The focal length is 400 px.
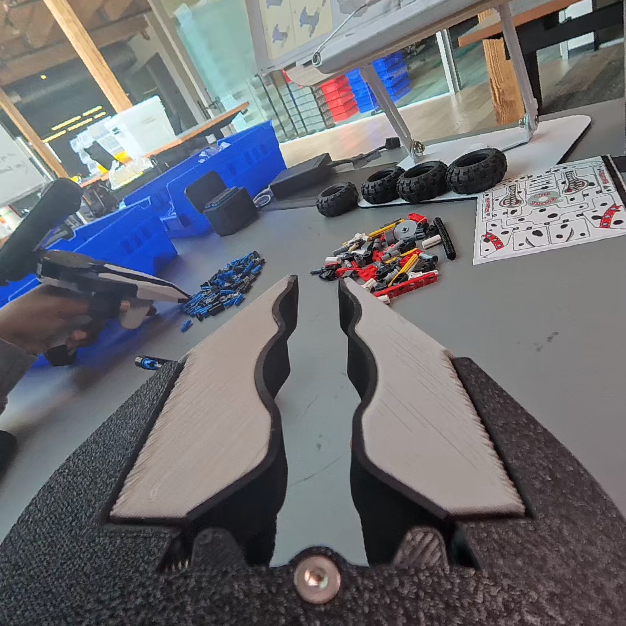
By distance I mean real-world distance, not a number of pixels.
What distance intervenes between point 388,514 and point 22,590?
0.181ft

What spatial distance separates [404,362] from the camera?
0.094 meters

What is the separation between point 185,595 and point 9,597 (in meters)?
0.025

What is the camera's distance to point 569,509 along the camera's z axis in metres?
0.062

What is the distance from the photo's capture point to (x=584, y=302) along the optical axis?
0.228 m

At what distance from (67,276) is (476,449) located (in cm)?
45.2

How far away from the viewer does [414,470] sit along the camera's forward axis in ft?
0.226

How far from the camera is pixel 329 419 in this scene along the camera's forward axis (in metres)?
0.243

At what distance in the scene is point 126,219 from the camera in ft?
2.033

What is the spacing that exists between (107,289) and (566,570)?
0.464m

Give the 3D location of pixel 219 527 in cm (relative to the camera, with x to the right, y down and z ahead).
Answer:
(-1.5, 3.5, 6.5)

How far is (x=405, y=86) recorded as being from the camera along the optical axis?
4.831 meters

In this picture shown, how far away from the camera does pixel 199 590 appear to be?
0.165 feet

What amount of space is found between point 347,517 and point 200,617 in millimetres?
156

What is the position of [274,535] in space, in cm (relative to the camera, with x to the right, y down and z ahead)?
(-1.8, 11.0, 19.7)

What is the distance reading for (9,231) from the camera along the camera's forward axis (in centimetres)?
258.4

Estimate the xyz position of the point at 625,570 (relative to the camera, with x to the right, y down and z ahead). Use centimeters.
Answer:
(4.4, 3.6, 5.5)

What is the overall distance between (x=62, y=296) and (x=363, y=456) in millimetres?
460
